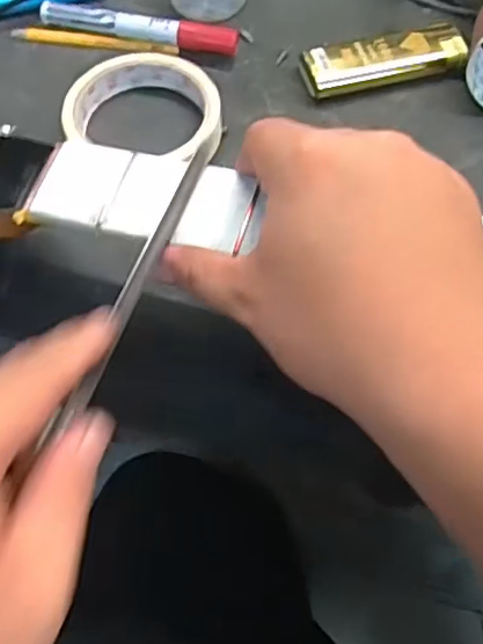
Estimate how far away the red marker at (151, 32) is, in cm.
44.1
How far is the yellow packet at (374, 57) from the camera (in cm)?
44.2
